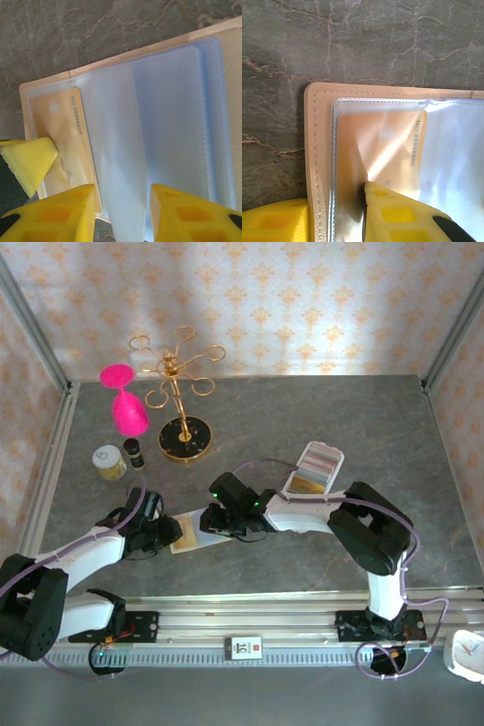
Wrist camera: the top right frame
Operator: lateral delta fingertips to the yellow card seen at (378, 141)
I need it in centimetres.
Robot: 1.9 centimetres to the right, more or less.
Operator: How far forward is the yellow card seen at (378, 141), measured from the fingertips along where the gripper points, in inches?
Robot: Looks like 0.4 inches.
